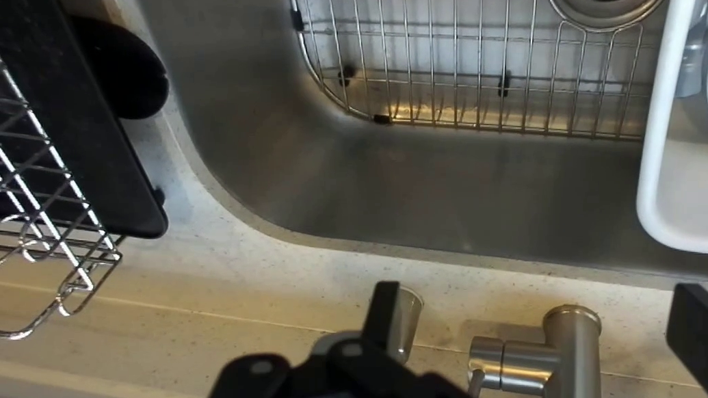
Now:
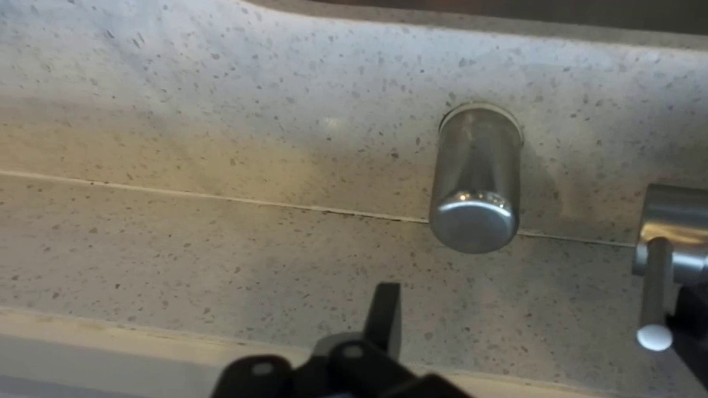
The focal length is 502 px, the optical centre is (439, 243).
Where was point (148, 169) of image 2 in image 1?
[224, 306]
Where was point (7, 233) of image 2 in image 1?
[148, 343]
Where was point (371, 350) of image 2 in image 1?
on the gripper
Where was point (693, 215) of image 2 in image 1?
[487, 354]
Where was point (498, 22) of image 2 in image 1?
[402, 250]
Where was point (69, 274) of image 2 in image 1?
[181, 369]
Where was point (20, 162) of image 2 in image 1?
[154, 300]
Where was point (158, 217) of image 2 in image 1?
[228, 334]
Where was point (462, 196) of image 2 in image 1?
hidden
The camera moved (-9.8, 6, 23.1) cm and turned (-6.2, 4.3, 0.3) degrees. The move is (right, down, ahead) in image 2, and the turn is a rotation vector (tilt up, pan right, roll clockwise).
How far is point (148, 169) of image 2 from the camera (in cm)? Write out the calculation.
Match in image 1: (224, 306)
Lens distortion: small
With the camera's turn undone = (224, 306) rotated by (6.2, -4.3, -0.3) degrees = (180, 254)
Parallax in y = 254 - 169 = 85 px
Pixels from centre = 254 - 243 = 11 px
Depth = (focal length * move down - pixels from centre * move ahead) / parallax = (502 * 6 - 11 * 23.1) / 85 = (3012 - 254.1) / 85 = 2757.9 / 85 = 32.4 cm
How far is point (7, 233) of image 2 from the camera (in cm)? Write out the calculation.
Match in image 1: (148, 343)
Lens distortion: small
With the camera's turn undone = (148, 343) rotated by (6.2, -4.3, -0.3) degrees = (101, 293)
Parallax in x = 101 - 7 = 94 px
Pixels from centre = 101 - 439 = -338 px
Depth = (focal length * move right - pixels from centre * move ahead) / parallax = (502 * (-9.8) - (-338) * 23.1) / 94 = (-4919.6 - (-7807.8)) / 94 = 2888.2 / 94 = 30.7 cm
